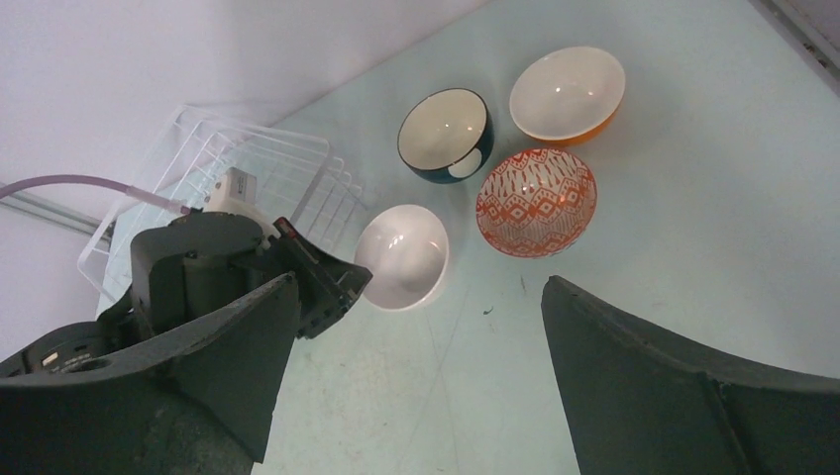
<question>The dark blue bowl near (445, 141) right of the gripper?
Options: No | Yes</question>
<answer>Yes</answer>
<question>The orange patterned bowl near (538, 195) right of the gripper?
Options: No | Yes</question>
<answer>Yes</answer>
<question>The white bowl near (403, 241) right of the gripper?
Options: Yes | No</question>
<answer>No</answer>
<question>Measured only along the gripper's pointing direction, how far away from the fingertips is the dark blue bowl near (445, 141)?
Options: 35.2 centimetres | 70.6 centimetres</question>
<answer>35.2 centimetres</answer>
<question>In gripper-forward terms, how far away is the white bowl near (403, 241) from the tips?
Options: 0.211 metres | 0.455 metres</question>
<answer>0.211 metres</answer>
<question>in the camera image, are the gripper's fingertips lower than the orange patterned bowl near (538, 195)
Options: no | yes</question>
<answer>yes</answer>
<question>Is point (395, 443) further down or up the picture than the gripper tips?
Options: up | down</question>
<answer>down</answer>
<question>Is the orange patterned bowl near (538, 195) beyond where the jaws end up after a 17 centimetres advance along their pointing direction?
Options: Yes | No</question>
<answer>Yes</answer>
